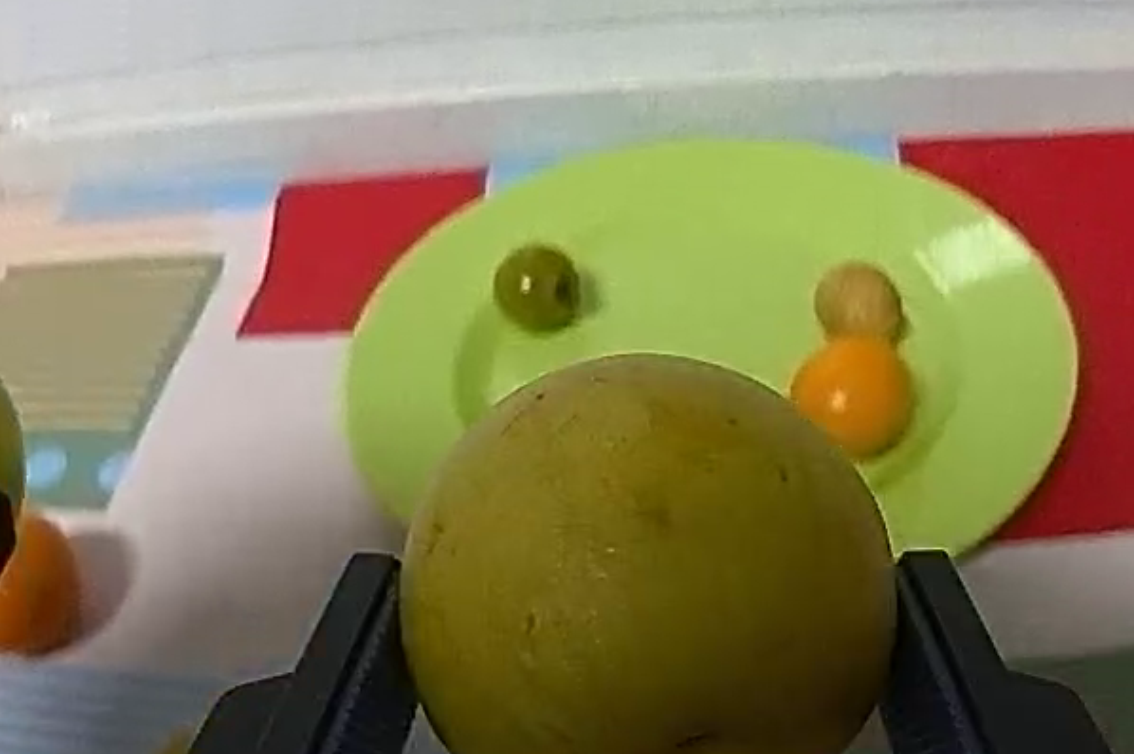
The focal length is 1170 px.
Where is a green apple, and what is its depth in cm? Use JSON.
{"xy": [645, 588], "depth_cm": 9.6}
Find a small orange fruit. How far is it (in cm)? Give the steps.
Location: (856, 383)
Edges: (817, 348), (901, 432)
Apparent size = sqrt((901 - 817)**2 + (432 - 348)**2) = 119 px
Physical size ~ 3.2 cm
Depth = focal length * physical size / apparent size = 1170 * 3.2 / 119 = 31.5 cm
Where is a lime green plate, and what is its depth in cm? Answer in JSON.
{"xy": [698, 247], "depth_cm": 40.3}
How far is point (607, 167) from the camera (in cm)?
42.8
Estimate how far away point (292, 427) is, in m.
0.356
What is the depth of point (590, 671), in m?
0.095
